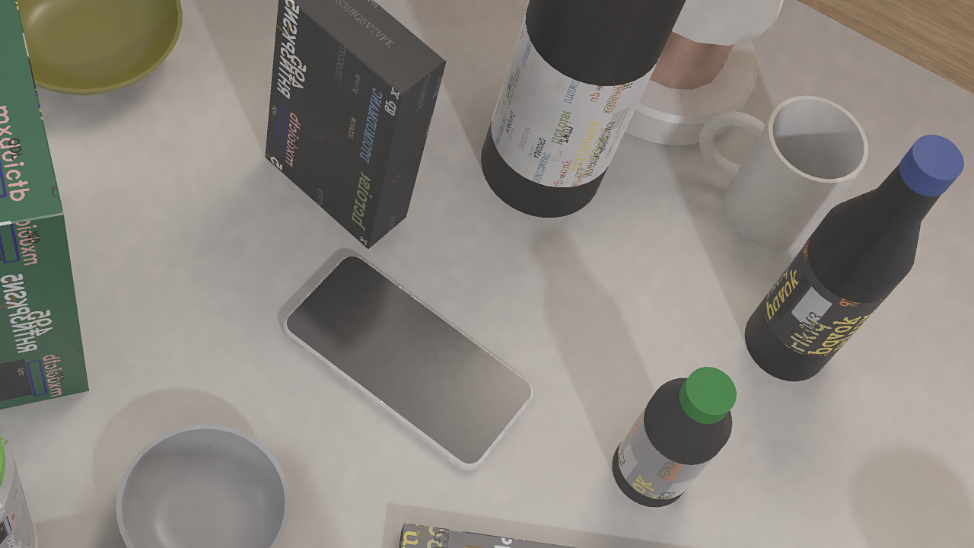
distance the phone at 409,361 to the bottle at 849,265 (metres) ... 0.281
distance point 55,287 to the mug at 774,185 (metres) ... 0.477
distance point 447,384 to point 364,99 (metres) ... 0.194
